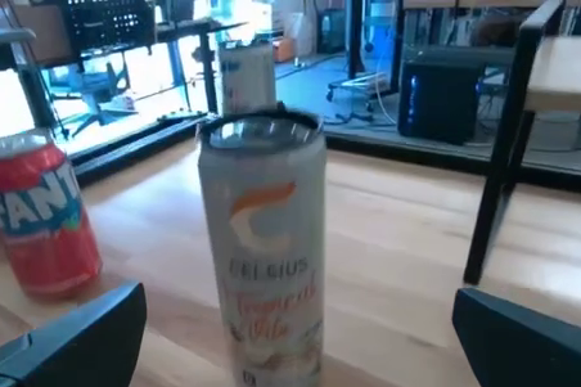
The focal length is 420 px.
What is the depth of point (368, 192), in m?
0.456
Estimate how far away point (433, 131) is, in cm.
282.6
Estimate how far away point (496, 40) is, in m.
2.939
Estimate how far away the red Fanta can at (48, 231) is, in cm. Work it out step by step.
Physical span ≈ 12.9 cm
Edges: (5, 138), (77, 294)
Span in pixels = sqrt((77 - 5)^2 + (294 - 138)^2) = 172 px
Depth = focal length * physical span / span in pixels = 420 * 12.9 / 172 = 31.5 cm
